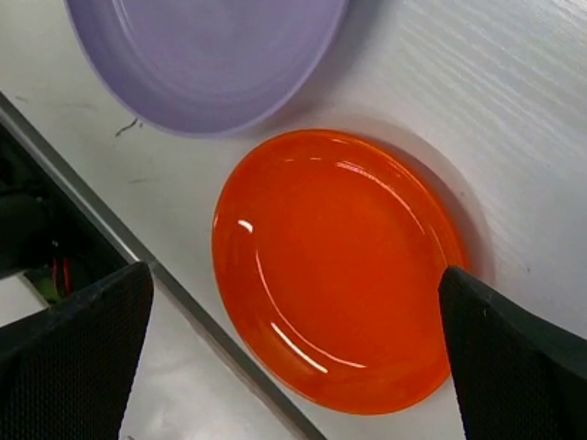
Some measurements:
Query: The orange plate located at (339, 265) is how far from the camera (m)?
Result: The orange plate located at (339, 265) sits about 0.289m away.
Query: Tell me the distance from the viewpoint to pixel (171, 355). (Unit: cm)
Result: Maybe 39.3cm.
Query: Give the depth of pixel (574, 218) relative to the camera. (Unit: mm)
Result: 224mm.
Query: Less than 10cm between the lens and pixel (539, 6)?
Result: no
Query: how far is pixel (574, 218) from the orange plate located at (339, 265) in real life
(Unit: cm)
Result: approx 11.4cm
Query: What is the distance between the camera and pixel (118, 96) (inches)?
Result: 12.8in from the camera.
